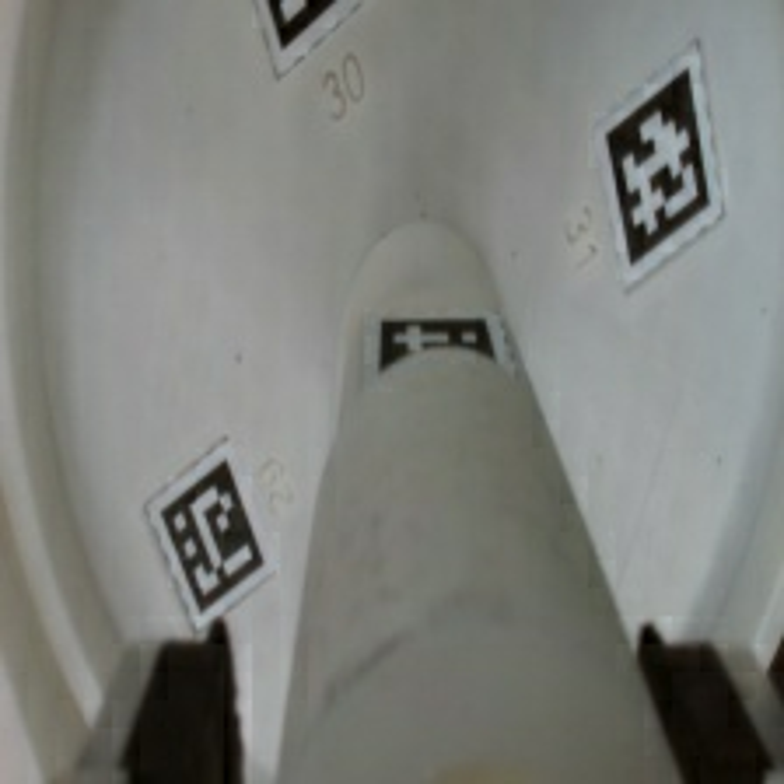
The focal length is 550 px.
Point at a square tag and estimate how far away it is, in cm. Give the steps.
Location: (656, 155)
Endpoints: (604, 173), (715, 156)
Apparent size = √((715 - 604)² + (173 - 156)²) = 112 px
Physical size ≈ 2.6 cm
Distance = focal length × physical size / apparent size = 550 × 2.6 / 112 = 12.8 cm
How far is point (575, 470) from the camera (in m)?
0.145
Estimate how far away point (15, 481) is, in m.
0.130
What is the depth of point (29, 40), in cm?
11.4
